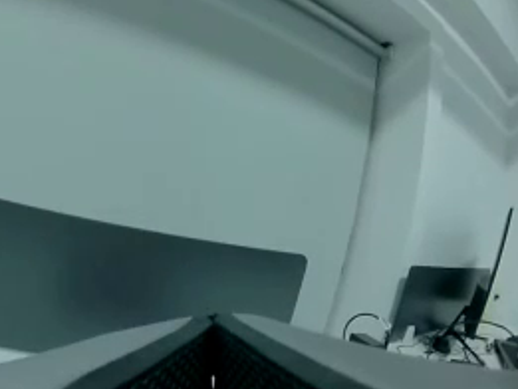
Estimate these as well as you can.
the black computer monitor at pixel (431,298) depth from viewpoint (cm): 84.5
